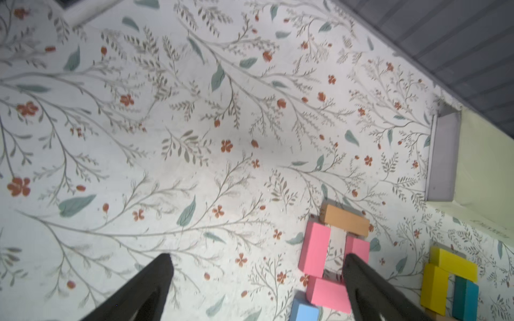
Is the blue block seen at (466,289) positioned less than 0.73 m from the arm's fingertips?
Yes.
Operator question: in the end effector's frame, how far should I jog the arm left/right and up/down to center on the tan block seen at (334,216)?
Go 0.108 m right and 0.091 m down.
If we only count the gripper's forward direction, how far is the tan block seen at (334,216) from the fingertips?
0.128 m or so.
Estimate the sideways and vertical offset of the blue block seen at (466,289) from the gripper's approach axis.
It's 0.342 m right and 0.220 m down.
